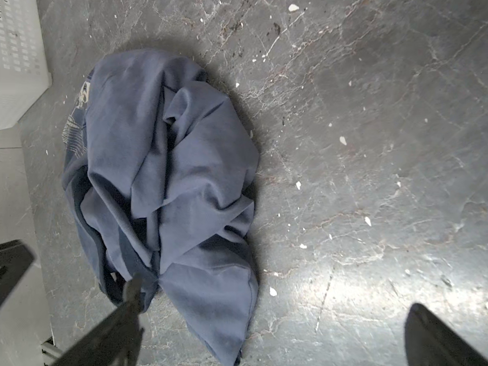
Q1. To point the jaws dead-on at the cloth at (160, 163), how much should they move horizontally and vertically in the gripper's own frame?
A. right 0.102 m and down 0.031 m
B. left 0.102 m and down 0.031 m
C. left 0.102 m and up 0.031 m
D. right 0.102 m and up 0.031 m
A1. B. left 0.102 m and down 0.031 m

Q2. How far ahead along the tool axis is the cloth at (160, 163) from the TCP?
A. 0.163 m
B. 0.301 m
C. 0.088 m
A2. A. 0.163 m

